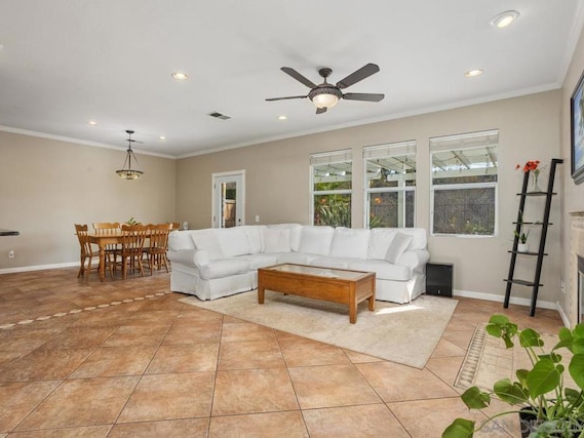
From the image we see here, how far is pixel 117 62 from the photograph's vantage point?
11.4ft

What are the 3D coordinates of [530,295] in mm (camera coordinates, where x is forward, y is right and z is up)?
(4257, 2970, -961)

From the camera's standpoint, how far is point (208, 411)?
1.90m

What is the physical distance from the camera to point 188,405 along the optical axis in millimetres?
1957

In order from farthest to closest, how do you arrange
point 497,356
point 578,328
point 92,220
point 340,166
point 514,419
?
point 92,220 > point 340,166 > point 497,356 > point 514,419 > point 578,328

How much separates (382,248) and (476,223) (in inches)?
51.9

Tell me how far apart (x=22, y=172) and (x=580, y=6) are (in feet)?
26.8

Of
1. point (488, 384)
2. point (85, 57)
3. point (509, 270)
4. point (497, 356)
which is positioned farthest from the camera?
point (509, 270)

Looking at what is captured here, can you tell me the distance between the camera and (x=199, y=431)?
5.67 feet

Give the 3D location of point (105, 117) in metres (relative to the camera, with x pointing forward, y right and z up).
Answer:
(5.38, -3.05, 1.66)

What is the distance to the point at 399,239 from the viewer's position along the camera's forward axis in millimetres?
4568

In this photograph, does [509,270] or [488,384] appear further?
[509,270]

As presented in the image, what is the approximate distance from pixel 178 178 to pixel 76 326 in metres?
6.01

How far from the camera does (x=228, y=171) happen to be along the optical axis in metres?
7.62

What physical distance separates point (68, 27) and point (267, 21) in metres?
1.72

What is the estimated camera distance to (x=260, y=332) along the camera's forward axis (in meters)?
3.17

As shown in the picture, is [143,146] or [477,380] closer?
[477,380]

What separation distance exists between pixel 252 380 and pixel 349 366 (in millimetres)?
724

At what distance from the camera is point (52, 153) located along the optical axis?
260 inches

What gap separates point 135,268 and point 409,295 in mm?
5099

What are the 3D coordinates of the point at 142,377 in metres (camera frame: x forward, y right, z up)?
(2.27, -1.03, -1.09)

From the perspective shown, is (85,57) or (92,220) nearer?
(85,57)

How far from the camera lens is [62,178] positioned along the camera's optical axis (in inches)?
265
